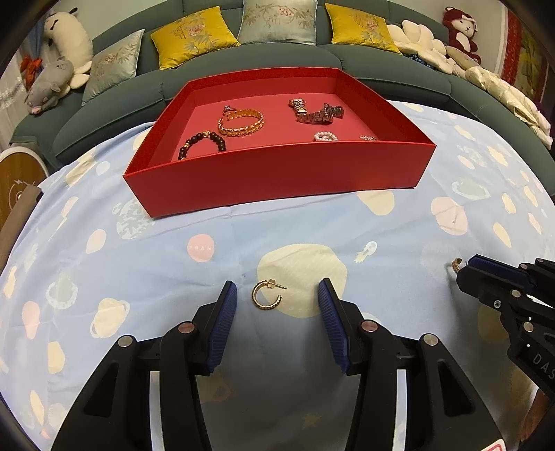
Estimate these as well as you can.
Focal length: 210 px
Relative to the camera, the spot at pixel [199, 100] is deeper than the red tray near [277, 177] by 13 centimetres.
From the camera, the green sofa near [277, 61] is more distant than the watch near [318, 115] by 38 centimetres.
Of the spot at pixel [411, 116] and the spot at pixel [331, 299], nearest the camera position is the spot at pixel [331, 299].
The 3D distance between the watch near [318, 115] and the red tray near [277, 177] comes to 14 centimetres.
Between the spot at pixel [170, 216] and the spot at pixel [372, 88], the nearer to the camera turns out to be the spot at pixel [170, 216].
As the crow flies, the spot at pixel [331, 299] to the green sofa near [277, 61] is 83 centimetres.
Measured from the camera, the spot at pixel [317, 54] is 63 centimetres away.
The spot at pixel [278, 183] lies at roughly 15 centimetres from the camera.
